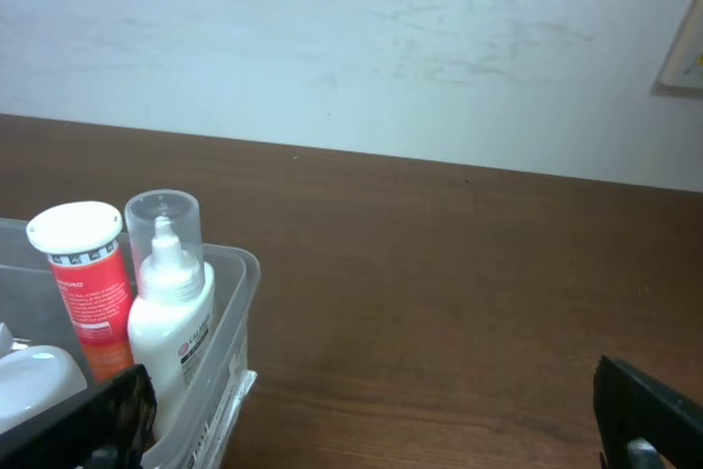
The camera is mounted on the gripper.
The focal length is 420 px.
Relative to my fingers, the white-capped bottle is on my left.
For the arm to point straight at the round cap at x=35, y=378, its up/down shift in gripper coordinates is 1.4in down.
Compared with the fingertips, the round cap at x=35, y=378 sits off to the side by 4.4in to the left.
